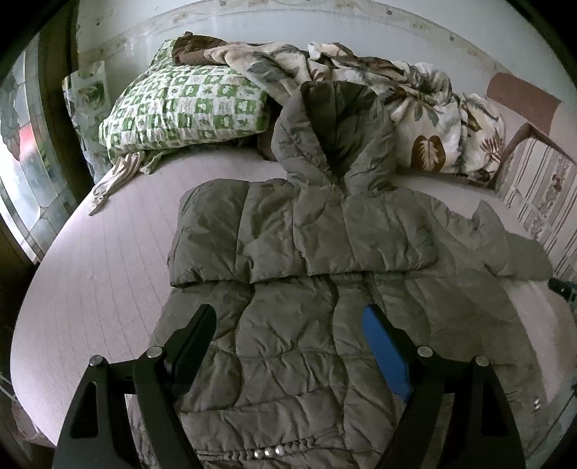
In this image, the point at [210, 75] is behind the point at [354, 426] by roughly 0.249m.
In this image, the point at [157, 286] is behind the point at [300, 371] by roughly 0.089m.
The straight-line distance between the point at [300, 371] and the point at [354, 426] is 0.075m.
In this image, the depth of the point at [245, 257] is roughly 0.252m.
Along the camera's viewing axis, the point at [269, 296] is 0.236m out.
